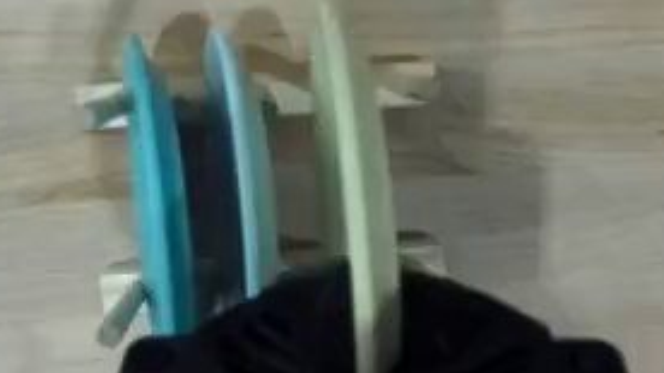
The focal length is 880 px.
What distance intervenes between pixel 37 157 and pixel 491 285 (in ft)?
0.588

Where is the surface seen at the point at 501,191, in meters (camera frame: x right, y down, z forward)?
(0.066, 0.002, 0.342)

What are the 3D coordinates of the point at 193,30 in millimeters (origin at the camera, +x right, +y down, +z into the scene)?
(-50, -56, 323)

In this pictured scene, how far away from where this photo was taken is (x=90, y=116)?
319mm

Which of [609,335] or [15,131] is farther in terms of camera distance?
[609,335]

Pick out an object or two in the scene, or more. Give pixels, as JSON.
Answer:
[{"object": "glossy cream plate", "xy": [352, 186]}]

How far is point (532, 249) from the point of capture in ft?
1.136

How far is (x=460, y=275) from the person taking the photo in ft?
1.133

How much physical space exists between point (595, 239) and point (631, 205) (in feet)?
0.064

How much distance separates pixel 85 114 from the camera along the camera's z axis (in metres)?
0.319

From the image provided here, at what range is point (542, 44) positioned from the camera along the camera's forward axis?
335 millimetres

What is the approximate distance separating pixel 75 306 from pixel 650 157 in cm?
23.0

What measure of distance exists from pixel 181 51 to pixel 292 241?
0.263 ft

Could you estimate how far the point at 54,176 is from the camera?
32.7 centimetres

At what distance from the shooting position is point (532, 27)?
334mm

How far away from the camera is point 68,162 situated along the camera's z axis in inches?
12.85
